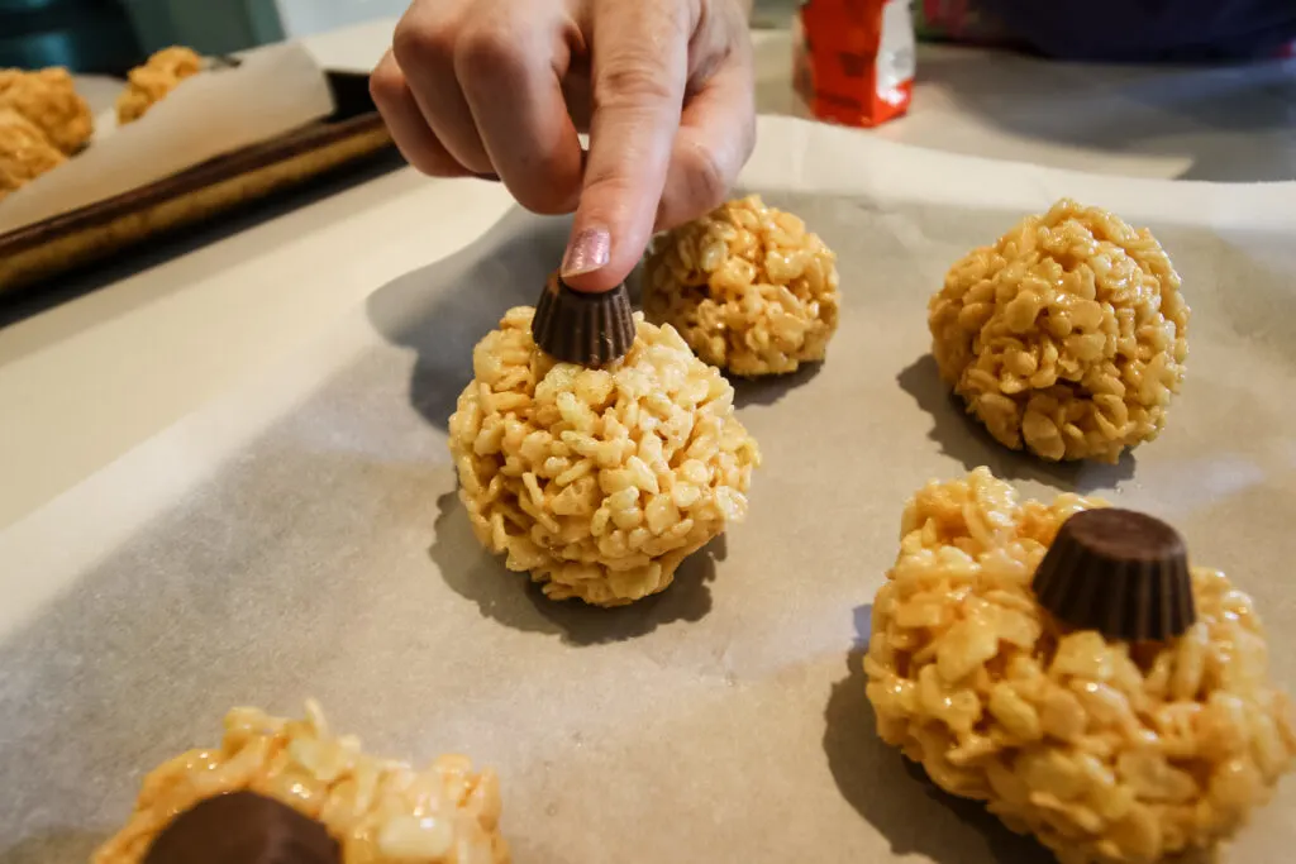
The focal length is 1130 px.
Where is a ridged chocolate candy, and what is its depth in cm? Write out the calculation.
Location: (1118, 576)
Endpoints: (1044, 555), (1191, 596)
Size in the image = √((1191 − 1044)² + (596 − 555)²) = 153 px
Real size ≈ 2.5 cm
Distance = focal length × real size ÷ size in the image = 1130 × 2.5 ÷ 153 = 18.5 cm
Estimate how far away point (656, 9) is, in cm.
25.1
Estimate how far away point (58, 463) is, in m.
0.275
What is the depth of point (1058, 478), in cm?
27.3
